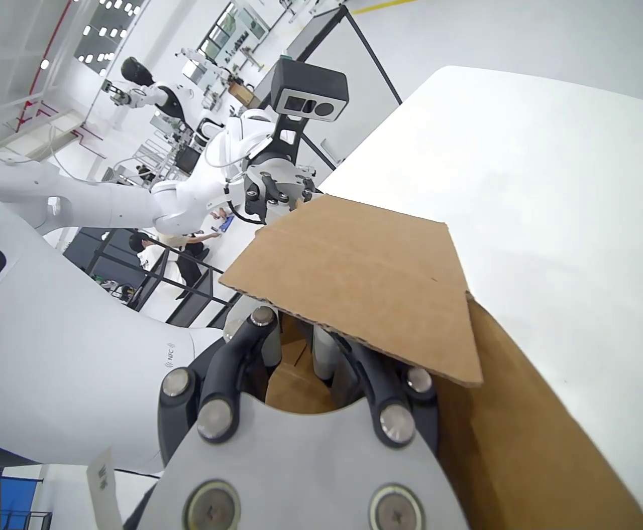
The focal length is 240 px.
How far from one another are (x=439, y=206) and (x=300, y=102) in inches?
13.51

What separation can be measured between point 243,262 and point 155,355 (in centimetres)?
35.0

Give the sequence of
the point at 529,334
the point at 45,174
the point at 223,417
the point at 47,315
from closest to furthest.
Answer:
the point at 223,417 < the point at 47,315 < the point at 529,334 < the point at 45,174

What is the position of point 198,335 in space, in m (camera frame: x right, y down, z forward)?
(-0.202, 0.138, 0.426)

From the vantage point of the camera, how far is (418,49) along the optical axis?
2.042m

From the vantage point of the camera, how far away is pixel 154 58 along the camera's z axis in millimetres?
4694

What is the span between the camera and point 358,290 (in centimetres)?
7.5

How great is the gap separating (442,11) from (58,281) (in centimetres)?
333.9

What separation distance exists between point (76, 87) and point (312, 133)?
665.5cm

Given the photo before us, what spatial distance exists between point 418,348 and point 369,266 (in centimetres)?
3.2

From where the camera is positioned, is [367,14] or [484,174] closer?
[484,174]

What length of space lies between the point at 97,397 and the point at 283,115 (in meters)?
0.377

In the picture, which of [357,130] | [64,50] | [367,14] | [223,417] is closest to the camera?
[223,417]

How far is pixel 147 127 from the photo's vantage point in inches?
189.24

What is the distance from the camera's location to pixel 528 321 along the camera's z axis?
28.2cm

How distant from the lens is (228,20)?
14.899 feet

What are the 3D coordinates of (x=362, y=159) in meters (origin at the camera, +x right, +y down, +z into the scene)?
(0.145, -0.282, 0.697)

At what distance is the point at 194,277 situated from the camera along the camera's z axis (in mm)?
2078

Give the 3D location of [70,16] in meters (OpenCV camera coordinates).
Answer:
(-4.453, -4.457, 3.771)

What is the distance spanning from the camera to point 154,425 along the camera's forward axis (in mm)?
307

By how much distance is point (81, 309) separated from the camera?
289 mm

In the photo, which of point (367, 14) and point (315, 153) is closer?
point (315, 153)
